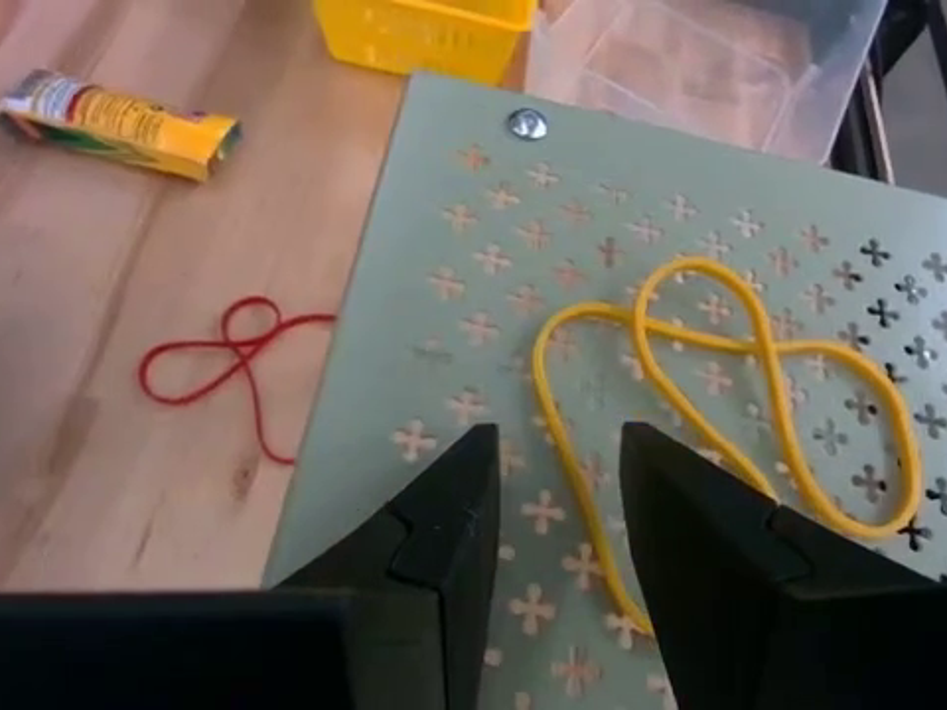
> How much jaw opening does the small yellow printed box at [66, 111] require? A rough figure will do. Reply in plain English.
The breadth of the small yellow printed box at [66, 111] is about 0.03 metres.
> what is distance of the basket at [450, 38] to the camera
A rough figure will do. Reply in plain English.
The depth at the basket at [450, 38] is 0.31 metres.
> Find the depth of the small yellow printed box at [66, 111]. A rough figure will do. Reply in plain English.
From where the picture was taken, the small yellow printed box at [66, 111] is about 0.28 metres away.
